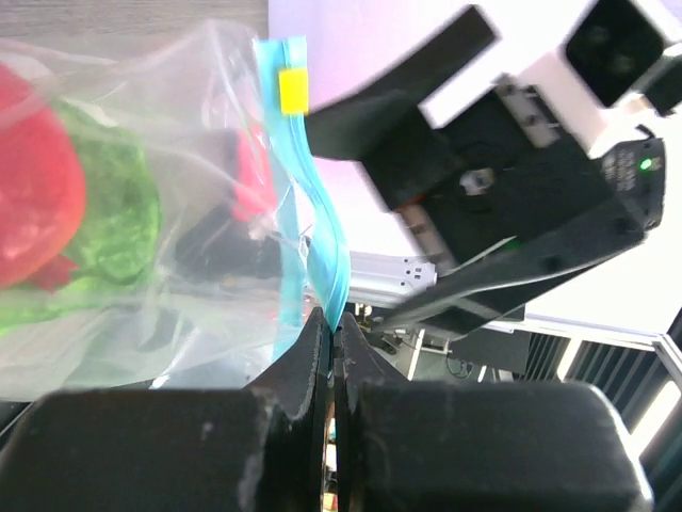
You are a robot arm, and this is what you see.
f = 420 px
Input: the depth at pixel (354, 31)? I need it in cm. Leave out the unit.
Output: 75.1
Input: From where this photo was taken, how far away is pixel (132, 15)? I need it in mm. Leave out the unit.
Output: 396
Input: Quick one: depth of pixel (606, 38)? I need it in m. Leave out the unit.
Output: 0.189
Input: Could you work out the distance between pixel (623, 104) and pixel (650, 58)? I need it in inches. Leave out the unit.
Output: 1.0
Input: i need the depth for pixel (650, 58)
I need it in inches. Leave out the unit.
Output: 6.9
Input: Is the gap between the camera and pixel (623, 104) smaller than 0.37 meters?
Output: Yes
